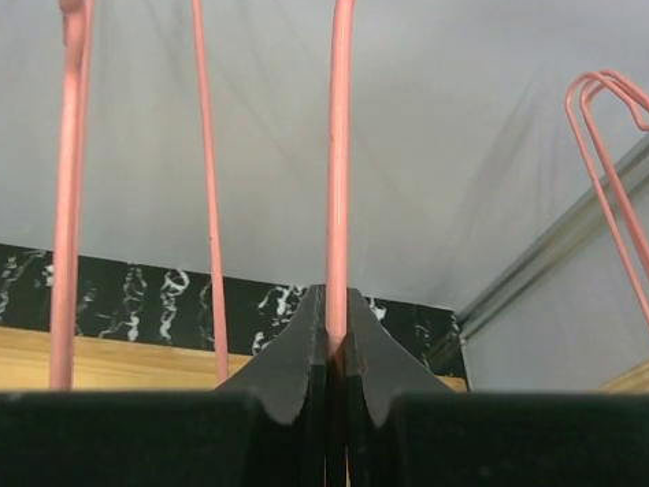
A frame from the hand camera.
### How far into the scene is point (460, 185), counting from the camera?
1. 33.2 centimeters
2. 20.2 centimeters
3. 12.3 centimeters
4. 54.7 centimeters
4

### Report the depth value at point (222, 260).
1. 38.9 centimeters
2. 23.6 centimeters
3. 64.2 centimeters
3

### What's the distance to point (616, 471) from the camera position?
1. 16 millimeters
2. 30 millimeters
2

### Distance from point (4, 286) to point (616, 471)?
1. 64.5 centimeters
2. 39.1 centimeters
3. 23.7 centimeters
1

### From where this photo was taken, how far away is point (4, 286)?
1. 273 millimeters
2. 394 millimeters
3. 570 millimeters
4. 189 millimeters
3

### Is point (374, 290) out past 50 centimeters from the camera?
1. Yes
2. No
1

